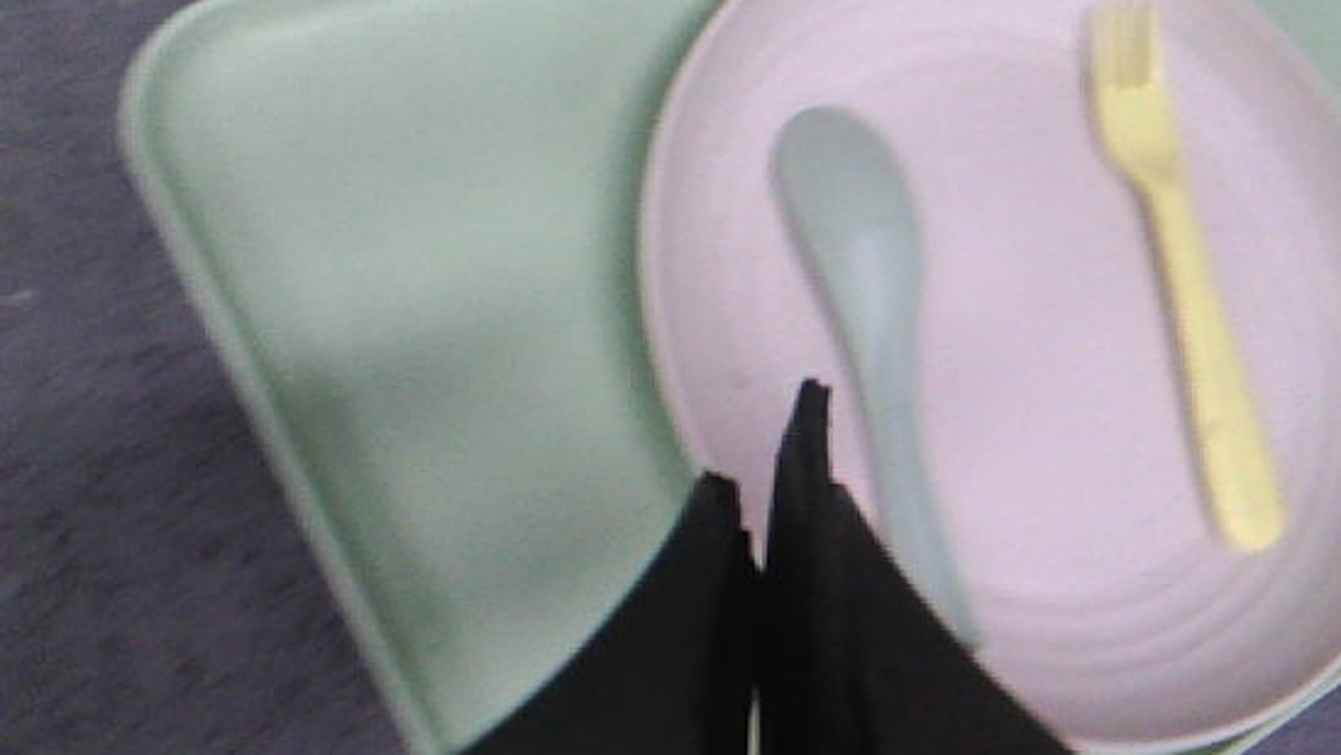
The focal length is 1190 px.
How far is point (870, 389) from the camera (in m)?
0.299
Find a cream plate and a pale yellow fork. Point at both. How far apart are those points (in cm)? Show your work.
Cream plate: at (931, 13), depth ≈ 33.5 cm
Pale yellow fork: at (1246, 497), depth ≈ 33.2 cm
Gap across the image ≈ 16.0 cm
Depth gap = 33.5 − 33.2 = 0.3 cm
Total distance = √(gap across the image² + depth gap²) = √(16.0² + 0.3²) = 16.0 cm
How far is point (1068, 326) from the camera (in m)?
0.333
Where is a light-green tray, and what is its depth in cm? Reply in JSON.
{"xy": [387, 147], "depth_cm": 28.2}
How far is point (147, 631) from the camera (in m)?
0.246
